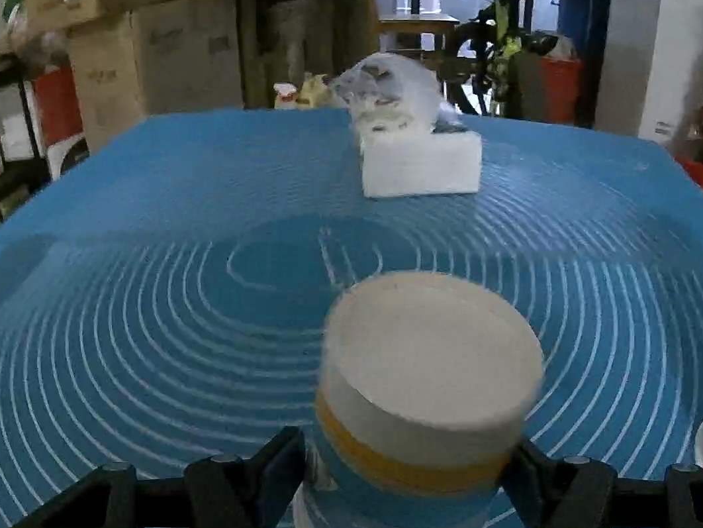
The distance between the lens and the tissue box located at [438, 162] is 35.9 centimeters.
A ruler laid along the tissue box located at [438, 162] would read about 9.0 centimeters.
